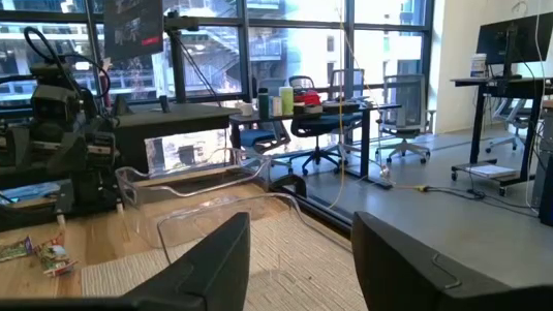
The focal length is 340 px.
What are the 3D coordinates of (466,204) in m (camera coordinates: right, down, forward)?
(1.566, 0.402, 2.769)

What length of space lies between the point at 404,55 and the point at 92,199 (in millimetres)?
4827

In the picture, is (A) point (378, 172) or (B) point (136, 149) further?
(A) point (378, 172)

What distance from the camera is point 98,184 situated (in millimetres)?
678

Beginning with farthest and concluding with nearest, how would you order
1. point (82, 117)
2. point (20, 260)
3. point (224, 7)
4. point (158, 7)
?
1. point (224, 7)
2. point (158, 7)
3. point (82, 117)
4. point (20, 260)

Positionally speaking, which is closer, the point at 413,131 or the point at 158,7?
the point at 158,7

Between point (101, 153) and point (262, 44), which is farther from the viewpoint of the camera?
point (262, 44)

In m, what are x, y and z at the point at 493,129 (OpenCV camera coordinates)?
(2.817, -0.333, 4.394)

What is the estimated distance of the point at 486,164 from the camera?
3.317 meters

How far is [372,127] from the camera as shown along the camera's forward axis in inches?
155.87

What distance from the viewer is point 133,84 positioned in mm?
3149

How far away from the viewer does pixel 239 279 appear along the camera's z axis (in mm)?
83

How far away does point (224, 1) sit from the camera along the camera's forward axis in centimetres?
357.1

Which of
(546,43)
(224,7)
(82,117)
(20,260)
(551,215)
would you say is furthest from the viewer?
(224,7)

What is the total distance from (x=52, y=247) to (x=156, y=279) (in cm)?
60.2

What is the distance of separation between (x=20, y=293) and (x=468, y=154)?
466.8 centimetres

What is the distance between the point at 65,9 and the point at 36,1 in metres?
0.205

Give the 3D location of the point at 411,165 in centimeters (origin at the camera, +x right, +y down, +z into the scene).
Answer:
(154.6, 12.0, 385.8)

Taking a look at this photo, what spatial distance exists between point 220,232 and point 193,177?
78.6cm

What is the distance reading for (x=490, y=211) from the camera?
8.582ft

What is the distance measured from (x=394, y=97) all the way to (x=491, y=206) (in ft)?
5.211

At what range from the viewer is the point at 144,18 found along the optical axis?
3.493ft

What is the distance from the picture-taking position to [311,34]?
13.384 ft
